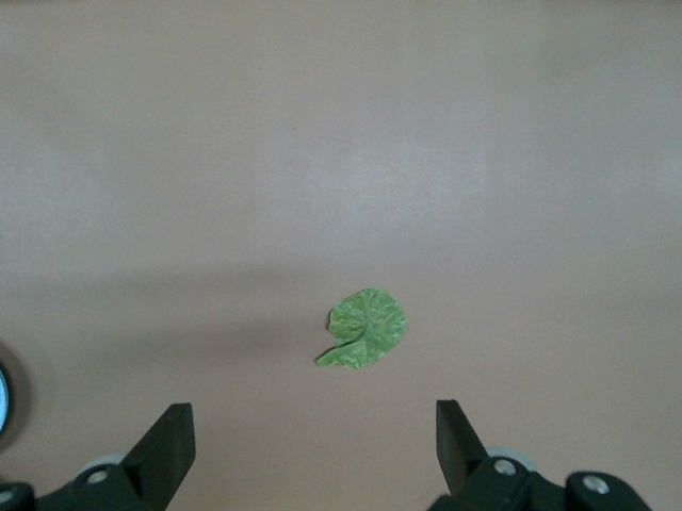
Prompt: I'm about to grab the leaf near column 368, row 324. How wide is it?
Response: Approximately 10.2 cm.

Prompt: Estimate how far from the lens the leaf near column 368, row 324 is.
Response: Somewhere near 61.2 cm.

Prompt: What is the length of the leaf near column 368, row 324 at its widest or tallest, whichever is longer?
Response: It's 14.8 cm long.

